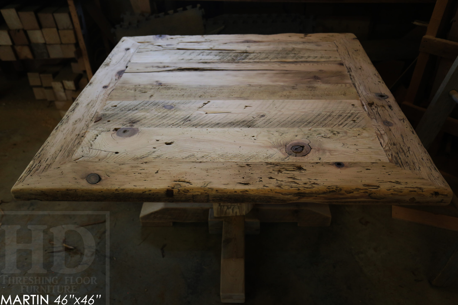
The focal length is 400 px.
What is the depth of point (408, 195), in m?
1.01
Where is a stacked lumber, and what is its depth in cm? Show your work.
Location: (58, 84)
Edges: (29, 82), (86, 84)
Apparent size = √((86 - 29)² + (84 - 82)²) = 57 px
Physical size ≈ 35.0 cm
Depth = focal length · physical size / apparent size = 400 · 35.0 / 57 = 245.6 cm
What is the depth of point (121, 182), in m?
1.04
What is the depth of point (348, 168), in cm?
106.1
